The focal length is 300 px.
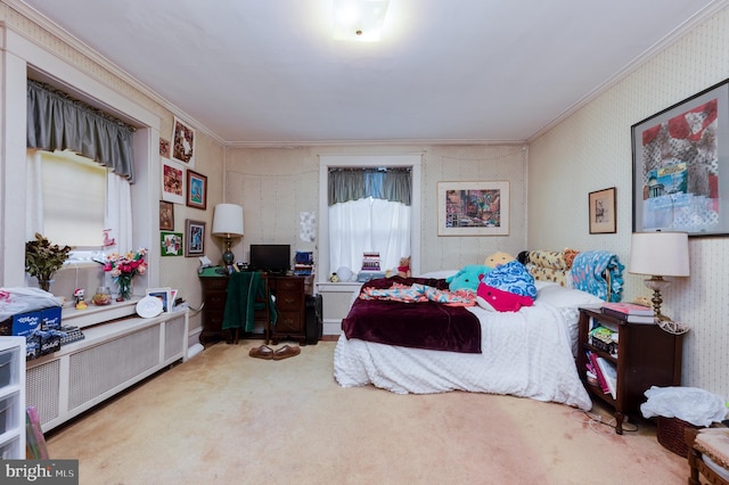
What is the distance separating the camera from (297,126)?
3.56m

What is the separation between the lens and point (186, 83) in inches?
103

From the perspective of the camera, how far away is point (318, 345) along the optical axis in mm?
3506

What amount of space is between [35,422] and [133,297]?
1411 mm

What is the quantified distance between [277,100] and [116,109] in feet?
4.26

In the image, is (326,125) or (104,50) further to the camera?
(326,125)

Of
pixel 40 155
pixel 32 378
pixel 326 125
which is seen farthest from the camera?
pixel 326 125

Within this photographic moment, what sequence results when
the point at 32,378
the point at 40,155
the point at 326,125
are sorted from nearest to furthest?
1. the point at 32,378
2. the point at 40,155
3. the point at 326,125

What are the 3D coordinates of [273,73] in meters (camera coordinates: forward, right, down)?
(2.44, -0.74, -1.38)

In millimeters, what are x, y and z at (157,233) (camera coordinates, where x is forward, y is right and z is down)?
(2930, -2019, -83)

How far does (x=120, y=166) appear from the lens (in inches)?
104

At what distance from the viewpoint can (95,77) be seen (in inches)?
89.0

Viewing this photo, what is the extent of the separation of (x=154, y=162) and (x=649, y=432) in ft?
14.4

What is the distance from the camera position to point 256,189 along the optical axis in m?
4.19

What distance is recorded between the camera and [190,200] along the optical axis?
3.40 metres

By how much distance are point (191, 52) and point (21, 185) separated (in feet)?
4.51

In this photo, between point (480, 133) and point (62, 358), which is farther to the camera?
point (480, 133)

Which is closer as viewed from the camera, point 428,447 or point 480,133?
point 428,447

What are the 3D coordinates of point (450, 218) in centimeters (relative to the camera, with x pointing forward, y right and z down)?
(409, 117, -33)

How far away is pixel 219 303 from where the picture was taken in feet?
11.7

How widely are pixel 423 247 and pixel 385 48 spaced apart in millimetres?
2551

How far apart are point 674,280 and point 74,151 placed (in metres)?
4.39

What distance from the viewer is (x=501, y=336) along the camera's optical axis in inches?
91.0
